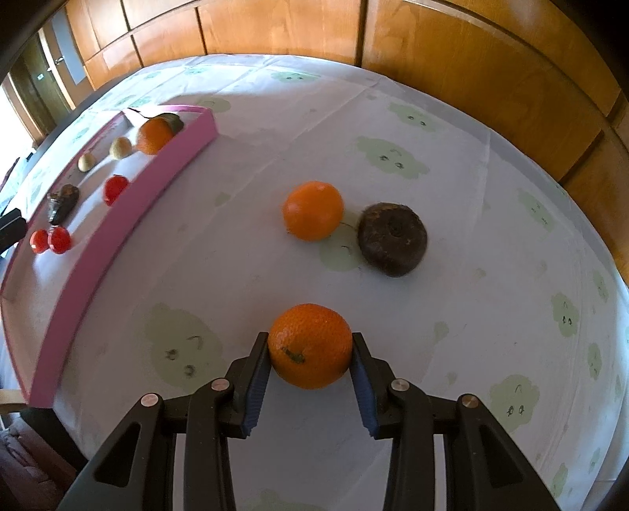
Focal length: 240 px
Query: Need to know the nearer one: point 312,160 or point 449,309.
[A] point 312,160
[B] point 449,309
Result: [B] point 449,309
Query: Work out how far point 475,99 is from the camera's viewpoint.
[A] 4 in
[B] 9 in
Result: [B] 9 in
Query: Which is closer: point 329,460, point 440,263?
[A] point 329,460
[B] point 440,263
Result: [A] point 329,460
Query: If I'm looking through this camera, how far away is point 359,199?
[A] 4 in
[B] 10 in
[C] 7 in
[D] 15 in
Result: [C] 7 in
